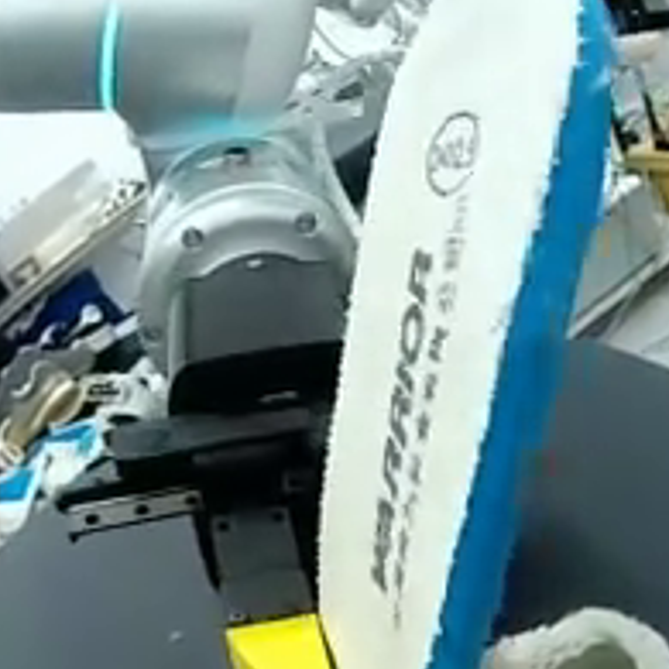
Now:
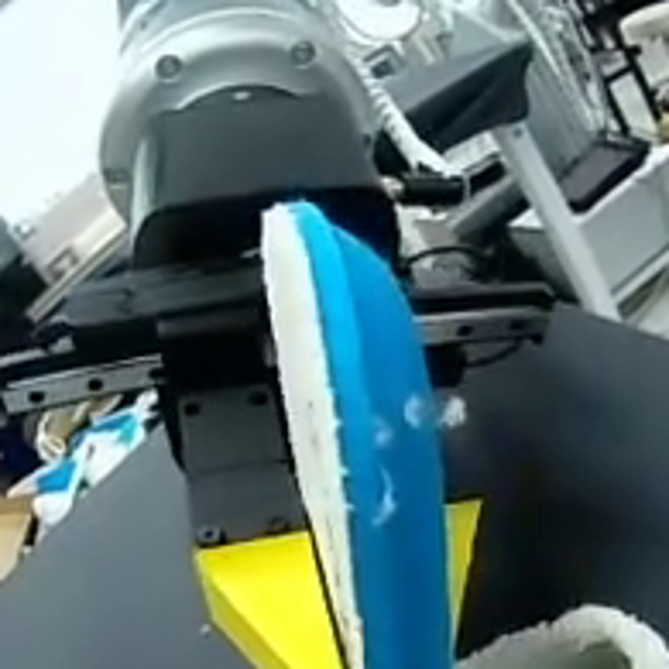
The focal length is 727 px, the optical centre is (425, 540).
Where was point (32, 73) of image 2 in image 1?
hidden
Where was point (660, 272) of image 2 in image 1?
[621, 302]
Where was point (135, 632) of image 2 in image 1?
[101, 638]
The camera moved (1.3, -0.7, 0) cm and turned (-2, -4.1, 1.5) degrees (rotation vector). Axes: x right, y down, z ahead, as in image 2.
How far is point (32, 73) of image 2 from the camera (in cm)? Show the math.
In image 1: hidden, so can't triangulate
Estimated depth ≈ 321.2 cm
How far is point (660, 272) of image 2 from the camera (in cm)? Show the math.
In image 1: (621, 302)
Lens distortion: too large to triangulate
Estimated depth ≈ 165.0 cm
